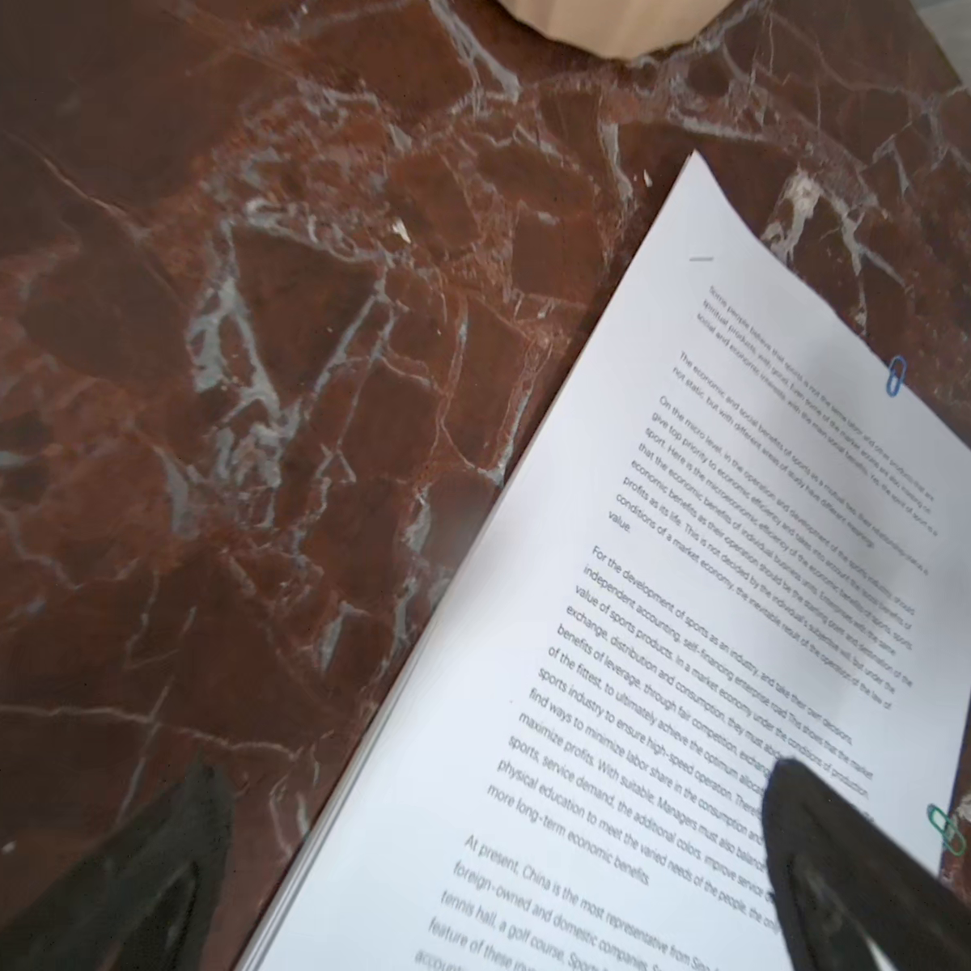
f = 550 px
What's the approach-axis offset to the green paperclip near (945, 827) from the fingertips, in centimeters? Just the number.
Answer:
7.0
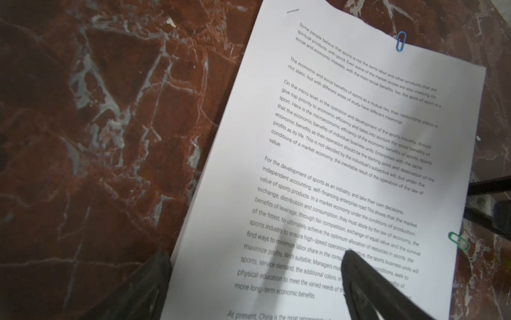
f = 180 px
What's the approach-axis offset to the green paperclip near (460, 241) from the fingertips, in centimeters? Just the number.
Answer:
5.5
